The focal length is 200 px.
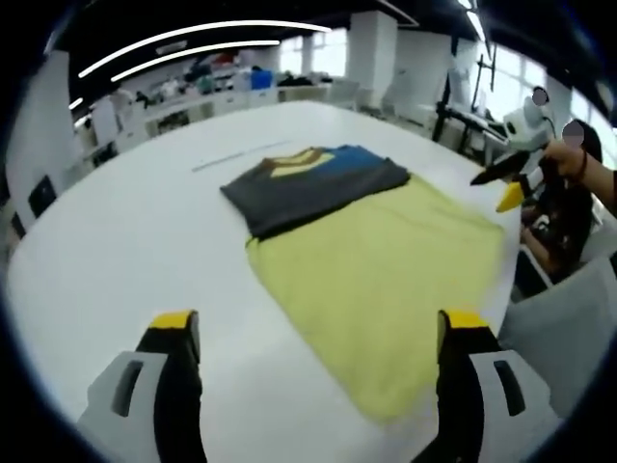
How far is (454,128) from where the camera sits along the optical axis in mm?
1417

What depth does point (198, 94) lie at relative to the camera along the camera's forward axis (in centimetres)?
374.3

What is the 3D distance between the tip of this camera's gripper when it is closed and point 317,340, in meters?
0.06

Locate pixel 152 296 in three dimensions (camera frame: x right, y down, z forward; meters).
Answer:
(-0.191, 0.080, 0.171)

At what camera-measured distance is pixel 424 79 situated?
120.96 inches

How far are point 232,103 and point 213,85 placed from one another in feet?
11.79

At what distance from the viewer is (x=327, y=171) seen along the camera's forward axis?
0.37m

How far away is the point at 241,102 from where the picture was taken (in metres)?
1.83

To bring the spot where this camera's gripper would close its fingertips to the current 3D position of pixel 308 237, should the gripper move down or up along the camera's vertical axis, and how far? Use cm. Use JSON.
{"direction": "up", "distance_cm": 3.9}

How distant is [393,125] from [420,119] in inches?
161.40

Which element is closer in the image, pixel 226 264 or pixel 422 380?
pixel 422 380

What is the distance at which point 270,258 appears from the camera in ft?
0.73

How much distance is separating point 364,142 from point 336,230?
36.9 centimetres

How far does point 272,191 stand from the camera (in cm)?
31.4

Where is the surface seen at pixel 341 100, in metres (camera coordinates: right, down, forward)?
(0.313, -1.597, 2.213)

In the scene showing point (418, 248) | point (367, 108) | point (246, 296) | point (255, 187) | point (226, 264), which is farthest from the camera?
point (367, 108)

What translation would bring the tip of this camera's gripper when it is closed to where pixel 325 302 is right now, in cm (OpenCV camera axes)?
(1.1, 2.0, 6.3)

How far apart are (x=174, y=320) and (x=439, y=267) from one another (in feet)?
0.85

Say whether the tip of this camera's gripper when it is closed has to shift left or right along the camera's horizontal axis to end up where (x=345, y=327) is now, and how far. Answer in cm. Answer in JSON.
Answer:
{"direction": "right", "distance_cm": 2.8}

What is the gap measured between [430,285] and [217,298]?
229 mm

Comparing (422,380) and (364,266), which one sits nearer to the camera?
(422,380)

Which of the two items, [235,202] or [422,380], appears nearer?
[422,380]

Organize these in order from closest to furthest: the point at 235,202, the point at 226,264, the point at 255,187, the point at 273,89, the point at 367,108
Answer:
the point at 226,264, the point at 235,202, the point at 255,187, the point at 273,89, the point at 367,108

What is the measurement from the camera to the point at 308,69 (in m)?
4.67

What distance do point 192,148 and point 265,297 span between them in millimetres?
554

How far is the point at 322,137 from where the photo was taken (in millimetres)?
535

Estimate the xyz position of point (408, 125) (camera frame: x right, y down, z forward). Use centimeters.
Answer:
(195.6, -218.4, 368.9)
